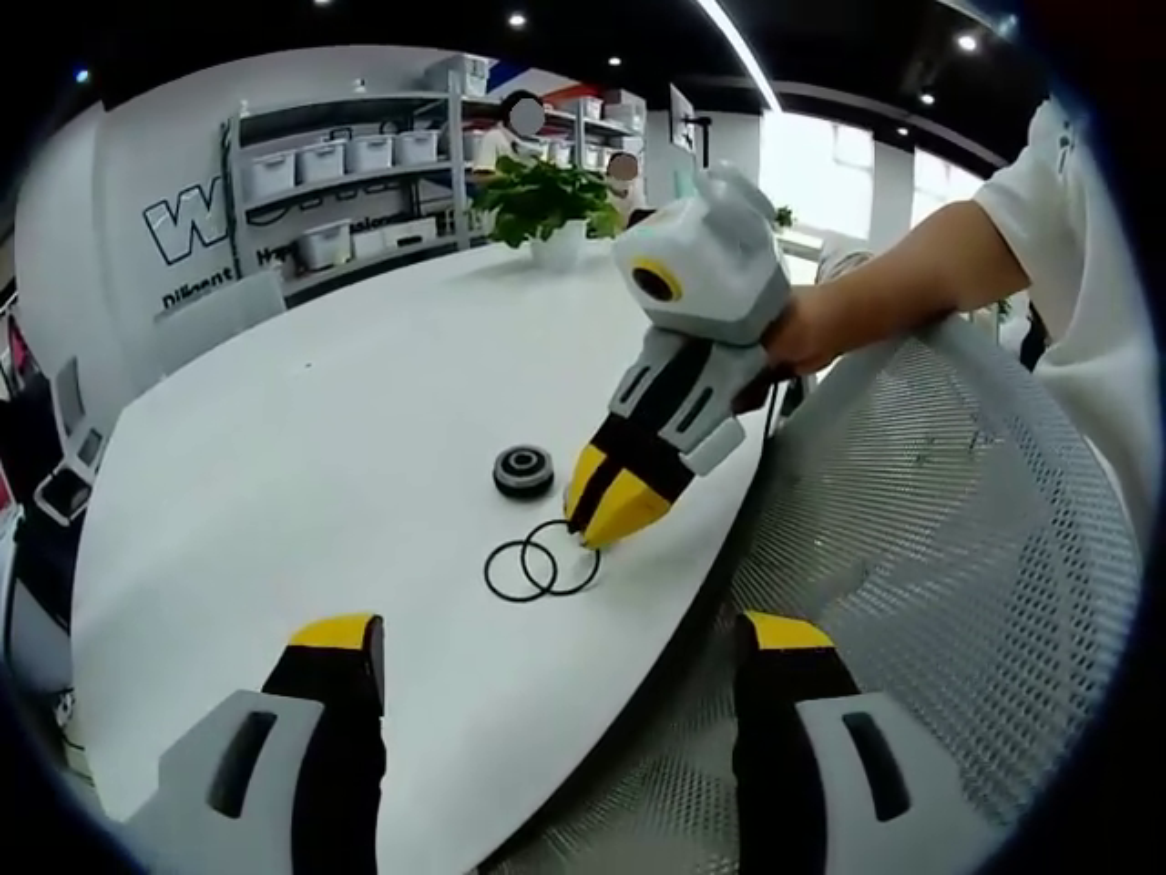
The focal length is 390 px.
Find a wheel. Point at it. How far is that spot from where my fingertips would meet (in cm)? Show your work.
Where the fingertips would meet: at (587, 625), depth ≈ 11.6 cm
Wheel: at (523, 471), depth ≈ 26.5 cm
Forward = object depth − fingertip depth = 26.5 − 11.6 = 14.9 cm
Right of the fingertips ≈ -4.0 cm
Down from the fingertips ≈ -4.0 cm
Straight-line distance = √(forward² + right² + down²) = √(14.9² + (-4.0)² + (-4.0)²) = 15.9 cm
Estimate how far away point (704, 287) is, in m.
0.153
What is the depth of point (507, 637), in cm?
18.6
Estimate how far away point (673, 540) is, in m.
0.239
